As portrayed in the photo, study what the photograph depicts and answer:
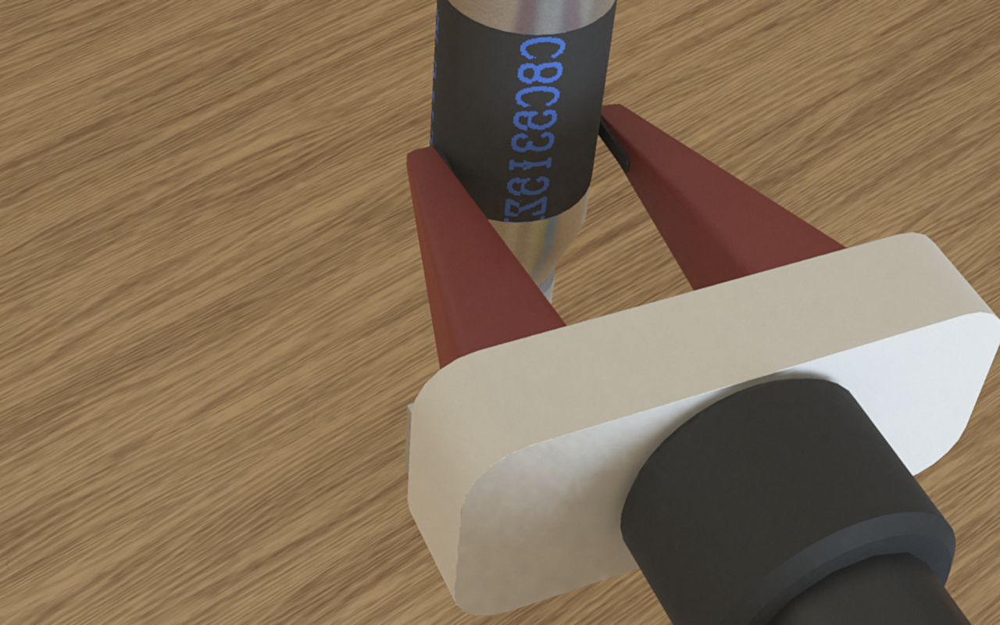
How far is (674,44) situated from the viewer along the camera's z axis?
3.304 ft

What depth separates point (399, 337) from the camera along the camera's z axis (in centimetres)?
84.7

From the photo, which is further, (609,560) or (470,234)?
(470,234)

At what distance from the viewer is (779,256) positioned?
0.390 metres

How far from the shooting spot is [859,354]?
35.5cm

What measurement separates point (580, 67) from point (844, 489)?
0.126 meters

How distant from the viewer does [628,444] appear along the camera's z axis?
34.3 cm

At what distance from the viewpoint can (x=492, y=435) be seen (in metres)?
0.332

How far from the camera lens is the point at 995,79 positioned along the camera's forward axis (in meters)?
0.985

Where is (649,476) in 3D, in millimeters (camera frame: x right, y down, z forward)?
(30, 33, 344)

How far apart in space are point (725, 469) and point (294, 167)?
0.629 meters

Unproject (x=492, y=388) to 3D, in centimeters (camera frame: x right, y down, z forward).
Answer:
(-0.1, 1.5, 33.8)

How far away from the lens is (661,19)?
3.357ft

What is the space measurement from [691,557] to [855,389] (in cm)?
5.8

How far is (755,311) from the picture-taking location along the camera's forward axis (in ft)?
1.175

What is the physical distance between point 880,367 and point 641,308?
5.3 cm

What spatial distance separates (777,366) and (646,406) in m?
0.030

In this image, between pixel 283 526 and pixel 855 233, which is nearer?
pixel 283 526

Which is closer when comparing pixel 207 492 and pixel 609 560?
pixel 609 560

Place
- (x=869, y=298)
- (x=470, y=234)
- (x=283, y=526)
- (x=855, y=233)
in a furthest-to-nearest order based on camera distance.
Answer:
(x=855, y=233) > (x=283, y=526) > (x=470, y=234) > (x=869, y=298)

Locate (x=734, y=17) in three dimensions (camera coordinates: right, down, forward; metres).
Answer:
(0.140, -0.176, 1.024)

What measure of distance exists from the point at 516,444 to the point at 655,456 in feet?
0.105

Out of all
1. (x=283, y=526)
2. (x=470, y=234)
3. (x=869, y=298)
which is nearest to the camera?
(x=869, y=298)
